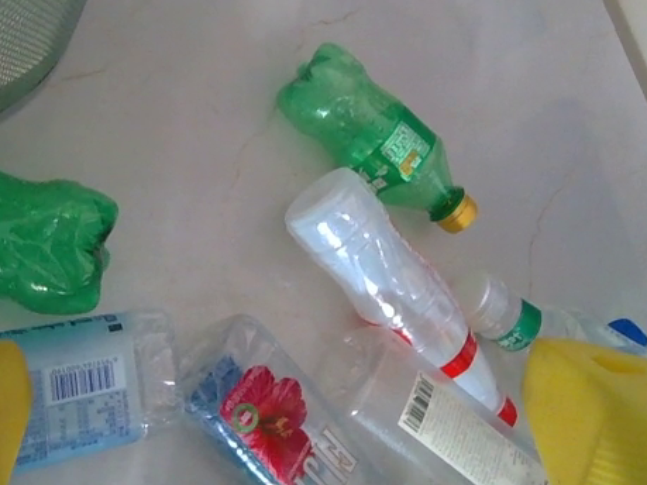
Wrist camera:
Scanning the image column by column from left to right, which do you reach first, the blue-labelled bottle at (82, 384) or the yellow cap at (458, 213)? The blue-labelled bottle.
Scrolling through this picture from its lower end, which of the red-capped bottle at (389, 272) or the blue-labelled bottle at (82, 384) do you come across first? The blue-labelled bottle.
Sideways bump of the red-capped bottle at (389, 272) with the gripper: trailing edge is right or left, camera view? Left.
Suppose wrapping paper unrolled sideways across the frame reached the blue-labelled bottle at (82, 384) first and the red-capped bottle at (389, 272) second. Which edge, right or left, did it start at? Left.
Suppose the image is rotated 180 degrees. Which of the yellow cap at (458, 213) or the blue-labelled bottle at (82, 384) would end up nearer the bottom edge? The yellow cap.
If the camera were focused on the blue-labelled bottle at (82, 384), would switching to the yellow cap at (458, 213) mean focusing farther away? Yes.
